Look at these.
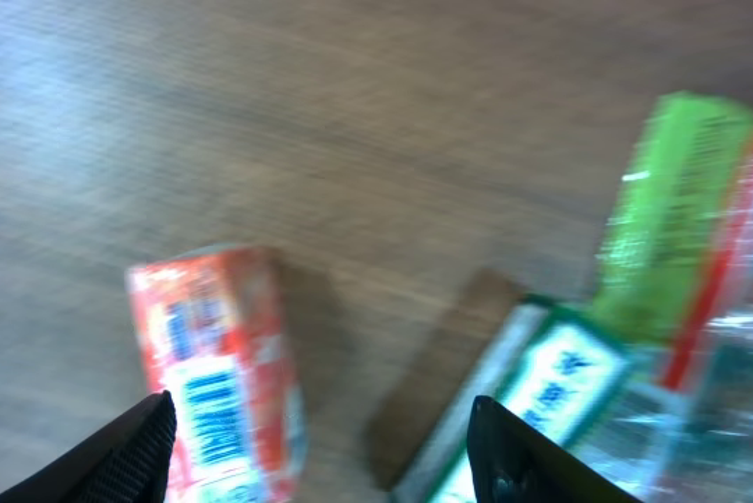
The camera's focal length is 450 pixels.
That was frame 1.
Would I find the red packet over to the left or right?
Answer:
left
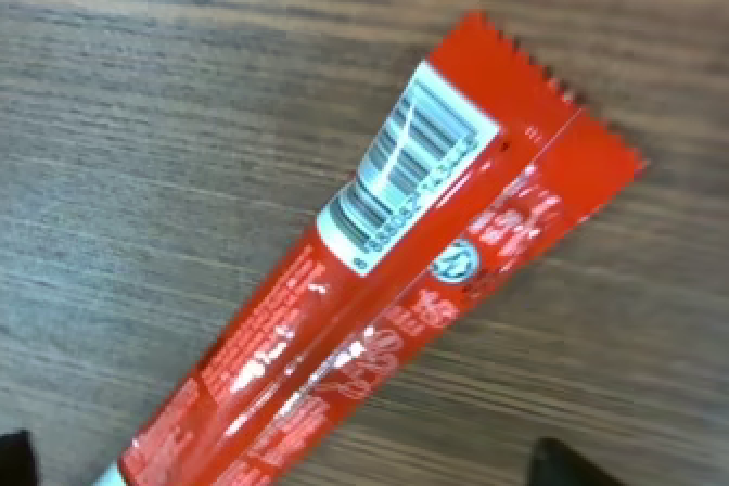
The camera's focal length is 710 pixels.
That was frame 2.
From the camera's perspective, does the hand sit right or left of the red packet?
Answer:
left
